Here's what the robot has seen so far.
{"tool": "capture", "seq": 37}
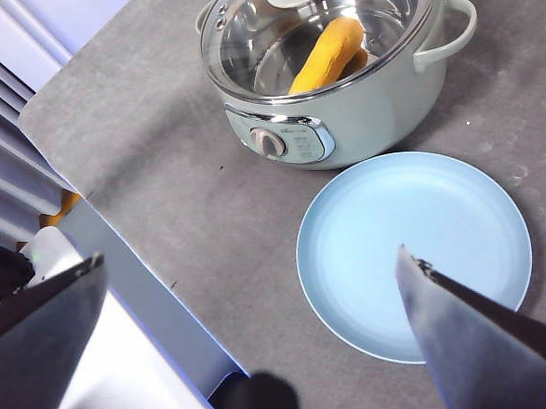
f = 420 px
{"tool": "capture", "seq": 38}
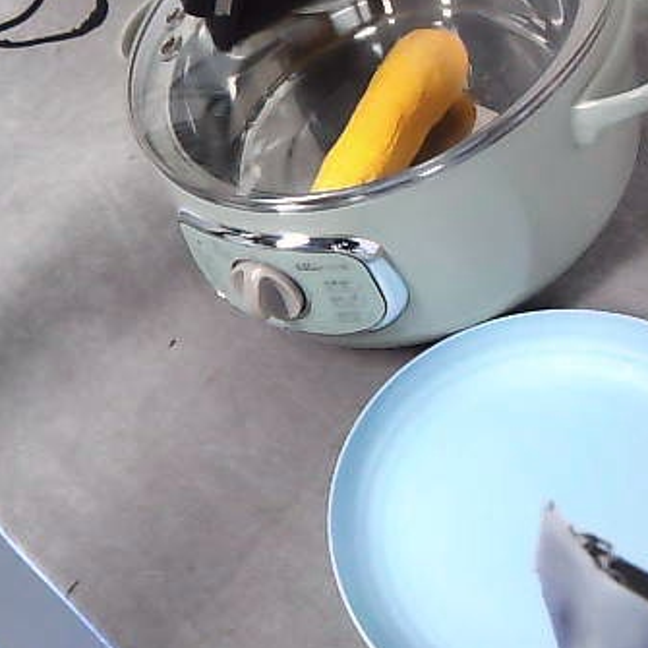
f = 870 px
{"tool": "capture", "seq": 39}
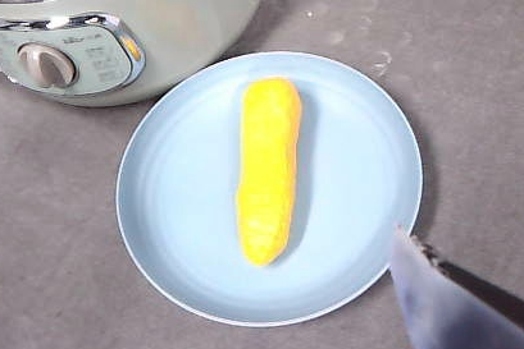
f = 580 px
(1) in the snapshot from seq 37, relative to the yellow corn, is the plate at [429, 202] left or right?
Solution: Right
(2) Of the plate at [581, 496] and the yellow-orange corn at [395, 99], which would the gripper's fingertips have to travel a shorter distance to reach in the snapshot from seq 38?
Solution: The plate
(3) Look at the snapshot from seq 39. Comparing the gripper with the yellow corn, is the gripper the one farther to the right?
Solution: Nope
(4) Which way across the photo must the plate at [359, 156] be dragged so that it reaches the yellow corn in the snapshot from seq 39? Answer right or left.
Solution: Left
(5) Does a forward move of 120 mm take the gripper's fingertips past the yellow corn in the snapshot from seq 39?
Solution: Nope
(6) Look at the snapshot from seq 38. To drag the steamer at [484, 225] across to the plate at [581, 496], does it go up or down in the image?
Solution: Down
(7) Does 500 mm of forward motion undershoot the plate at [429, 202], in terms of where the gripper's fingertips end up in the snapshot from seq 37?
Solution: Nope
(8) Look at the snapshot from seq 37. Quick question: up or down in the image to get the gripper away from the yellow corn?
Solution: Down
